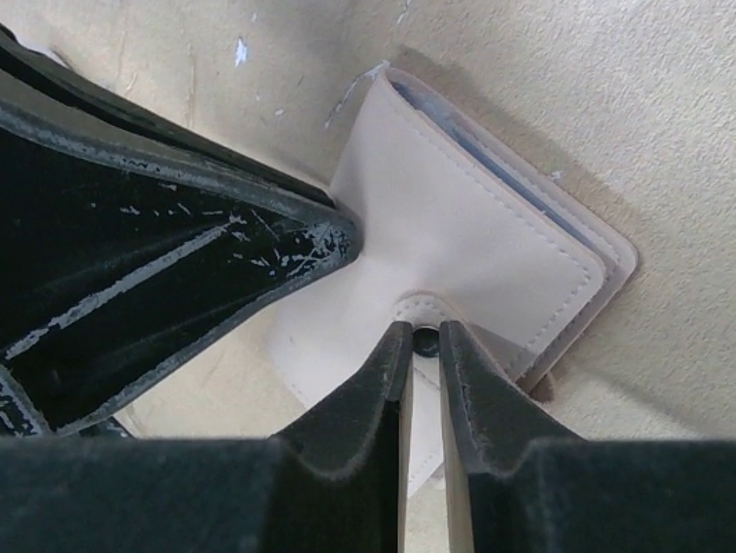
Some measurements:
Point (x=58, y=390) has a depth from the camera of 130 mm.
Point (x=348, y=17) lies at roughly 160 mm from the camera.
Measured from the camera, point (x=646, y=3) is 114 mm away.
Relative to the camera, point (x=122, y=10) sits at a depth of 221 mm.
